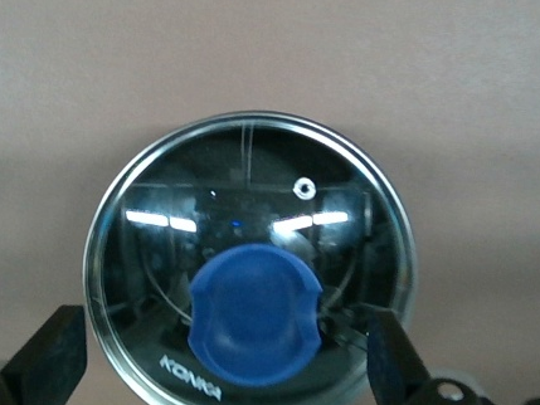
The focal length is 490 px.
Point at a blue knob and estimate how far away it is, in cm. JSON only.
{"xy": [256, 293], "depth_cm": 20.5}
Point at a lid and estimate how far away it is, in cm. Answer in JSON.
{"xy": [256, 318], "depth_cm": 20.5}
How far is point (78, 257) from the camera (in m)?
0.328
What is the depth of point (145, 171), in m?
0.248
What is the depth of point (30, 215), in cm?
32.6
